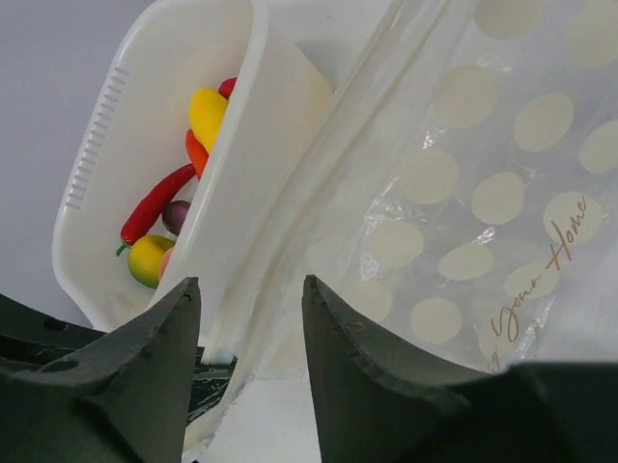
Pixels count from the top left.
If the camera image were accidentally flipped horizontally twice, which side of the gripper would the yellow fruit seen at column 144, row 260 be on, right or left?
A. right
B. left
B
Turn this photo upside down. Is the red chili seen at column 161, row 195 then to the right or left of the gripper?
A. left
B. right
B
